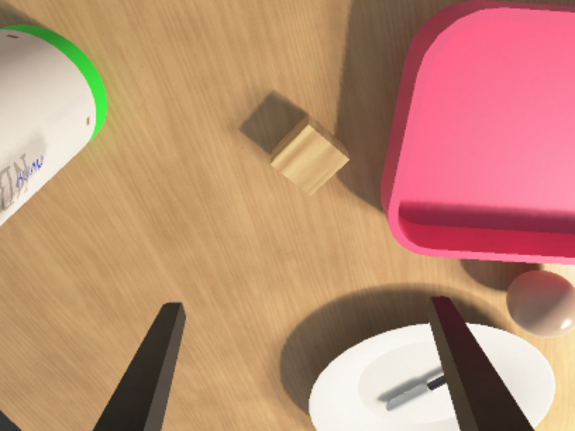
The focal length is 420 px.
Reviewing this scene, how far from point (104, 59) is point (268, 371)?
0.864 ft

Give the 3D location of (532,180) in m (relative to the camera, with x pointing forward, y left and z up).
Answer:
(0.248, -0.145, 0.021)

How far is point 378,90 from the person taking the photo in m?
0.224

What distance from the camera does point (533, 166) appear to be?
243 millimetres

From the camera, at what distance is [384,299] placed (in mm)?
308

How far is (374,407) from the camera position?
14.72 inches

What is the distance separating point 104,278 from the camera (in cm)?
30.4

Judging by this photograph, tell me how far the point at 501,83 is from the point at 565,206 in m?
0.095

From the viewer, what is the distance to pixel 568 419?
382mm

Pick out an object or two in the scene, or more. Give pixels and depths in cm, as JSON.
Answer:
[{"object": "block", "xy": [309, 155], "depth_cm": 22.8}, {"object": "plate", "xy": [429, 421], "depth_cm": 38.3}, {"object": "ball", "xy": [544, 303], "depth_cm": 25.8}, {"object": "tray", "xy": [526, 137], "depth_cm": 23.3}, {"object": "plug", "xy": [415, 395], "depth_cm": 34.9}]

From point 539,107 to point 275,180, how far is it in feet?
0.495

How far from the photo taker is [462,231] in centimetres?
26.4

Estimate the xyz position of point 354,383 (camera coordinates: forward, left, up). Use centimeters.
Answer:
(35.4, -5.5, -13.8)

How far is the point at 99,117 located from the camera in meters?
0.226
